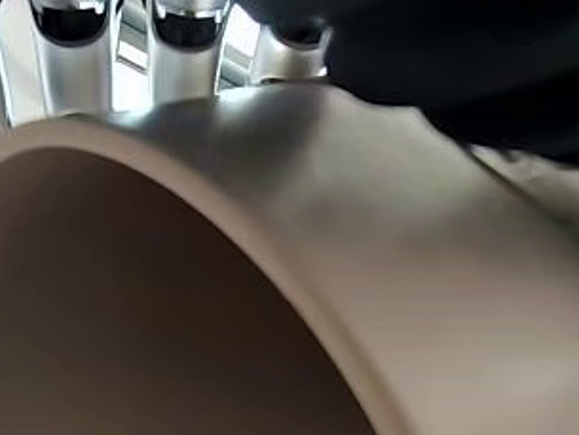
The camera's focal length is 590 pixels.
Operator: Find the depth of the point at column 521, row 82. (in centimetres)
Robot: I'd say 7cm.
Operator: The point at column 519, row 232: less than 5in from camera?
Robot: Yes
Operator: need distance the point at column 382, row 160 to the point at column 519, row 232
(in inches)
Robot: 1in or so.
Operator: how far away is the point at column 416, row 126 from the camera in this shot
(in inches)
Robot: The depth is 4in.
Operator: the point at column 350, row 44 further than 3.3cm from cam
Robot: Yes
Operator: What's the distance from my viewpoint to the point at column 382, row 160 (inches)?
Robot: Its depth is about 3in.
